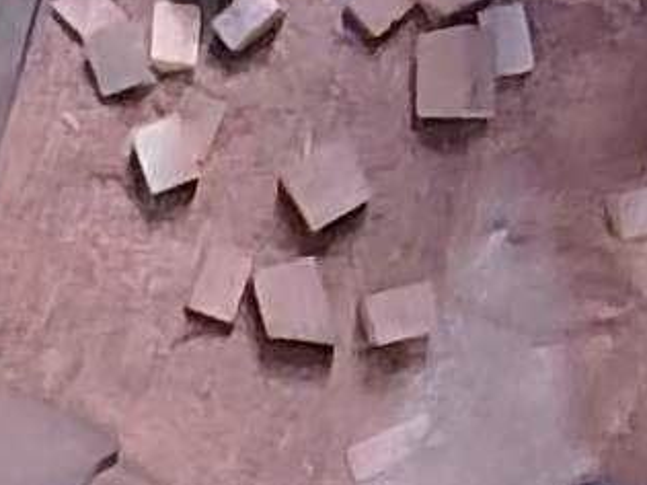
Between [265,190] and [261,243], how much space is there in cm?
4.7

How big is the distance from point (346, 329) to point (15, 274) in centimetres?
28.0

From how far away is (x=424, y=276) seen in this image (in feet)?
3.729

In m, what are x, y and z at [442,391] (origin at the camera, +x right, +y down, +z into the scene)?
(0.103, 0.128, 1.148)

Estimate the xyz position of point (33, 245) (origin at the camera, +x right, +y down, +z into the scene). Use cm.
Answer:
(-23.7, 0.2, 108.4)

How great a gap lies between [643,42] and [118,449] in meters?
0.568

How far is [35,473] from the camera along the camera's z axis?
2.961 ft

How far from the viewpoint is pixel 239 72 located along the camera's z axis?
3.766 ft

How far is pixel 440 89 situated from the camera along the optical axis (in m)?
1.136

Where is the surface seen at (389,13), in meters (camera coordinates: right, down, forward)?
(0.058, -0.201, 1.145)

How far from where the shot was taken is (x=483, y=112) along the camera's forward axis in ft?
3.743

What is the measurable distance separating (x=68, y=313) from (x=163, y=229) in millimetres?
108

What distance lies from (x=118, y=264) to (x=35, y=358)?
0.337 feet

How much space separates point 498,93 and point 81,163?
364mm

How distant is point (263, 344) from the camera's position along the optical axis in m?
1.124

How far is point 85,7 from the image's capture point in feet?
3.704

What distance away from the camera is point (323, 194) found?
1.138m

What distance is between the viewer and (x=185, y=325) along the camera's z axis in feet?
3.632
